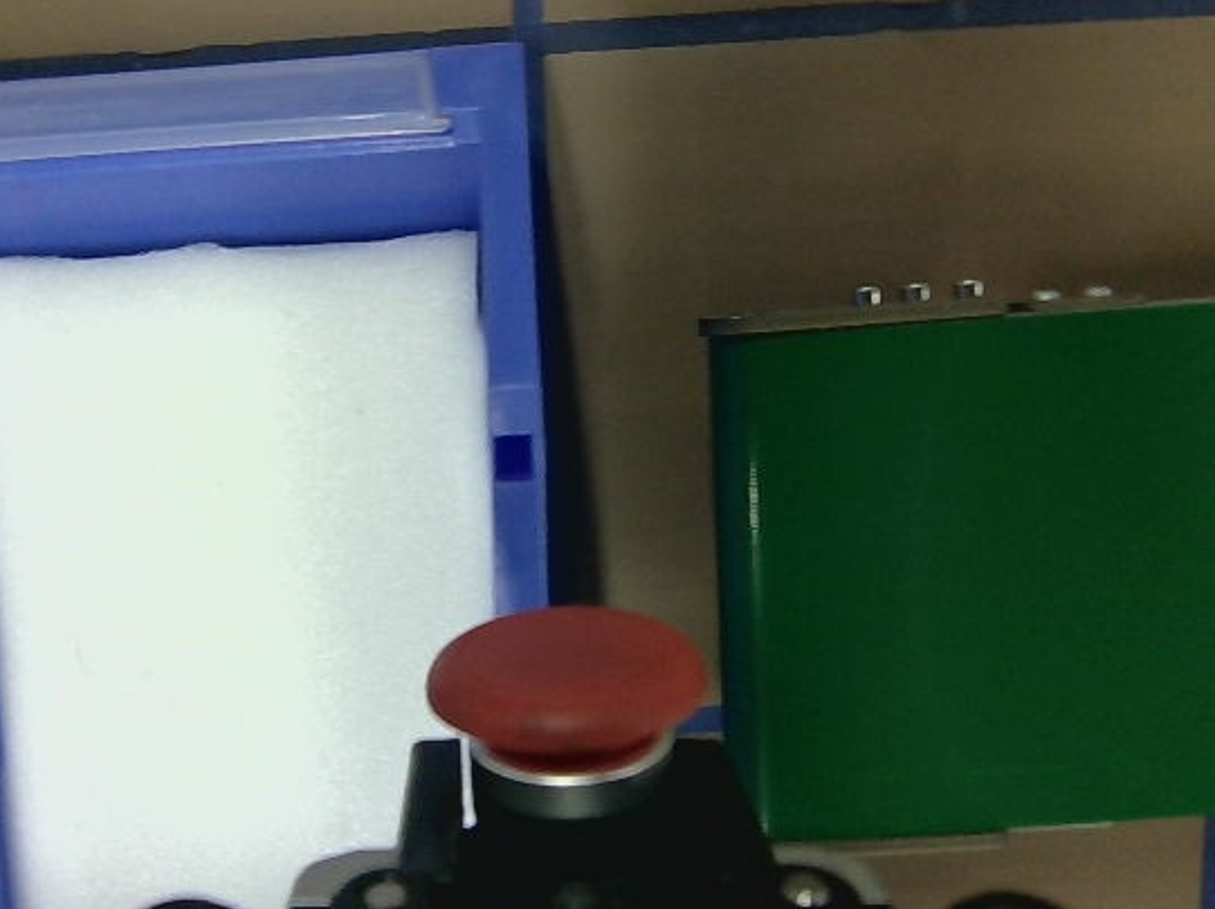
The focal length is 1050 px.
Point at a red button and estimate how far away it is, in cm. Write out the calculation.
Pixel: (558, 687)
Endpoints: (427, 690), (704, 690)
Size in the image = 704 − 427 = 277 px
Actual size ≈ 3.9 cm
Distance = focal length × actual size / size in the image = 1050 × 3.9 / 277 = 14.8 cm
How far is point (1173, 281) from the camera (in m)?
0.361
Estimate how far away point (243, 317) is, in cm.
33.6
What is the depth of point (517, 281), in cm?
25.5
